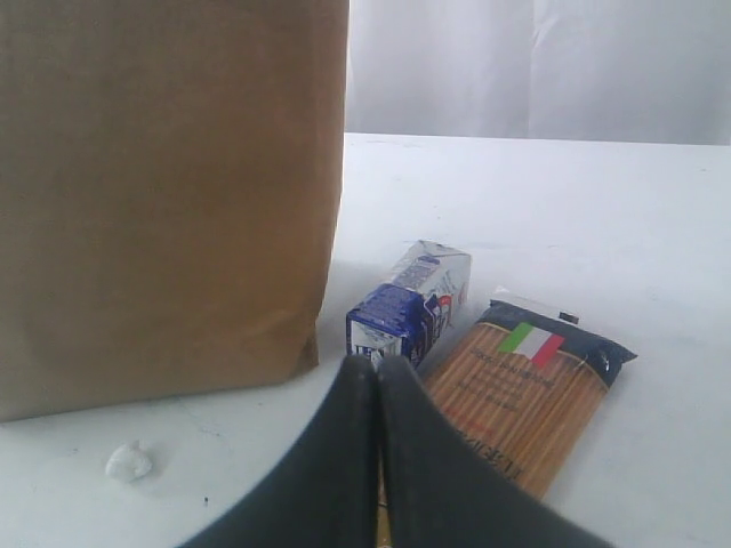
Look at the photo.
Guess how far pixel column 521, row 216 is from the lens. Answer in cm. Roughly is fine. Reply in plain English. It's 53 cm away.
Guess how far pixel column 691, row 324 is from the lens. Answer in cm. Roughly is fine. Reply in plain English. It's 39 cm away.
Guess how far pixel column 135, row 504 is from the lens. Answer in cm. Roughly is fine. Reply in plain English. It's 30 cm away.
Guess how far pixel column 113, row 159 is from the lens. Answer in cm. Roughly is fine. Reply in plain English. It's 26 cm away.
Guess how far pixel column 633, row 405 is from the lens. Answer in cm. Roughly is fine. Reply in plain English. It's 33 cm away.
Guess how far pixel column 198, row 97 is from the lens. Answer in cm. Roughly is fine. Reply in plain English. It's 25 cm away.
